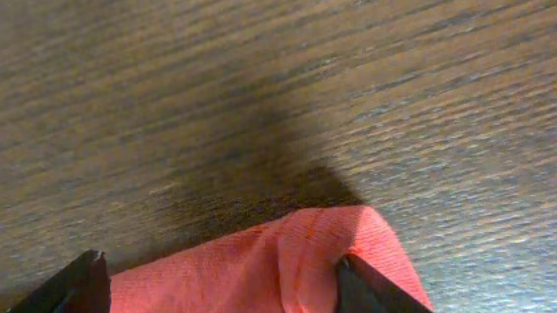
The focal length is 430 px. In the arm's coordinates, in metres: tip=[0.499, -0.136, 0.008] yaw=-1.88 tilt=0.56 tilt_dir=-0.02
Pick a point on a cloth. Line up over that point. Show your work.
Cloth: at (236, 297)
Going straight down, the gripper lands at: (227, 261)
Gap right in the picture ≈ 0.002 m
Gap up in the picture ≈ -0.009 m
Picture right, in the arm's axes = (cos(yaw), sin(yaw)) = (cos(-1.88), sin(-1.88)) = (-0.304, -0.953)
Picture up, in the arm's axes = (-sin(yaw), cos(yaw)) = (0.953, -0.304)
Move = gap right × picture right + gap up × picture up = 0.002 × (-0.304, -0.953) + (-0.009) × (0.953, -0.304) = (-0.009, 0.001) m
Goal = tip + move = (0.499, -0.136) + (-0.009, 0.001) = (0.490, -0.135) m
Length of the move = √((-0.009)² + 0.001²) = 0.009 m
Lined up to begin with (within 0.02 m)? 0.009 < 0.02, so yes
